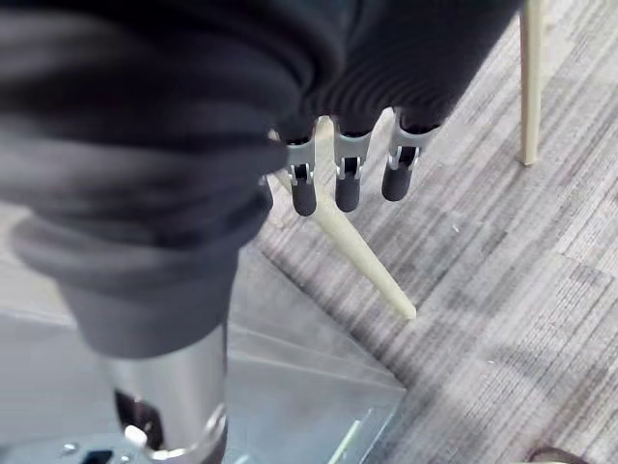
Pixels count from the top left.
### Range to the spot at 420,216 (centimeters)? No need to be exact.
58 centimeters from the camera.

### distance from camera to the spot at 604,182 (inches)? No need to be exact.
That's 18 inches.

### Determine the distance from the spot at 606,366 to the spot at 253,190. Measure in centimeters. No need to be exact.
About 52 centimeters.

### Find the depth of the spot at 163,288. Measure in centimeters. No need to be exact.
Maybe 6 centimeters.

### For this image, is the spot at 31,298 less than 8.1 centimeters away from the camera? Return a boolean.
false

